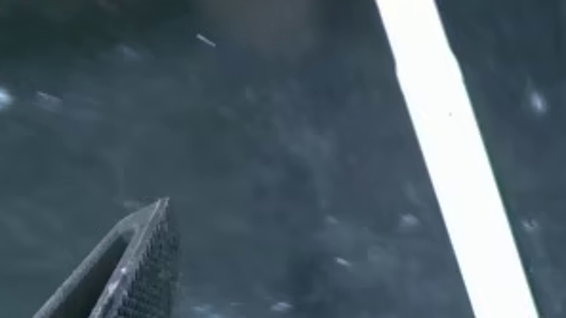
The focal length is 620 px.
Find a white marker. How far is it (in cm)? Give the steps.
Location: (429, 71)
Edge pixels: (444, 218), (501, 199)
Apparent span = sqrt((501 - 444)**2 + (218 - 199)**2) = 60 px
Physical span ~ 1.7 cm
Depth = focal length * physical span / apparent span = 620 * 1.7 / 60 = 17.6 cm
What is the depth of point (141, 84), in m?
0.18
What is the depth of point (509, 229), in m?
0.19
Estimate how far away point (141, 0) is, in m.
0.18
